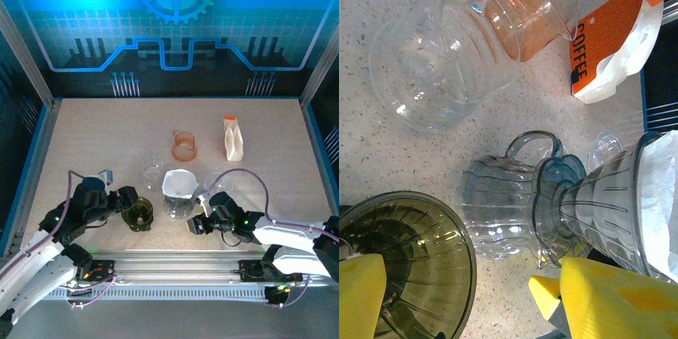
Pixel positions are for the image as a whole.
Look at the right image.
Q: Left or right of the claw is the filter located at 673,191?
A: right
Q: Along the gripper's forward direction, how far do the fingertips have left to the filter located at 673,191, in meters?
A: approximately 0.055 meters
